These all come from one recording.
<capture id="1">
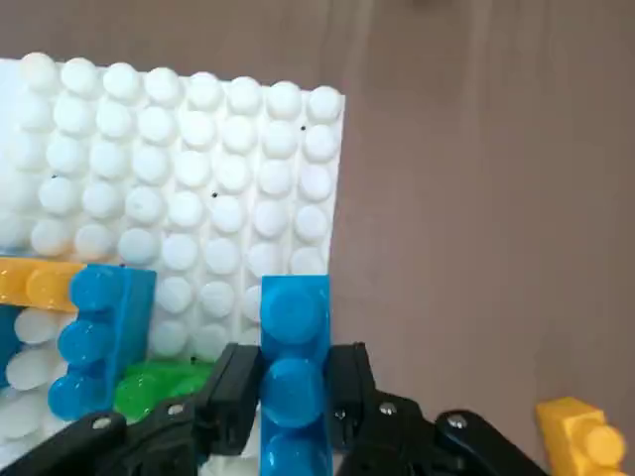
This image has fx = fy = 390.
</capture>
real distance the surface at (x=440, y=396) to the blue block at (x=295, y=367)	9.1 inches
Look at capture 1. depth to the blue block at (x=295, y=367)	5.1 inches
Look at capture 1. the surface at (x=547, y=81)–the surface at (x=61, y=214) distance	16.7 inches
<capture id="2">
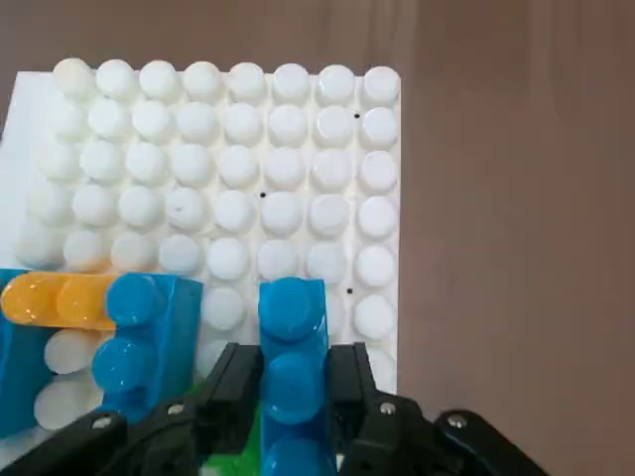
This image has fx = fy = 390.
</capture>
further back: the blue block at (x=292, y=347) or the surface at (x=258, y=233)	the surface at (x=258, y=233)
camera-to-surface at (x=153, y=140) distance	10.4 inches
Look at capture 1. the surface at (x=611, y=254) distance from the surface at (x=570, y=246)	1.5 inches
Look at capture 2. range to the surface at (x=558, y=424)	10.0 inches
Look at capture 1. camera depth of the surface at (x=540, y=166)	13.3 inches
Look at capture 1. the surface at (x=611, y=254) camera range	13.1 inches
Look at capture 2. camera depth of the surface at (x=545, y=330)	10.4 inches
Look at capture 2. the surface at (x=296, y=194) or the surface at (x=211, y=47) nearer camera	the surface at (x=296, y=194)
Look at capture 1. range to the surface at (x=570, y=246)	13.1 inches
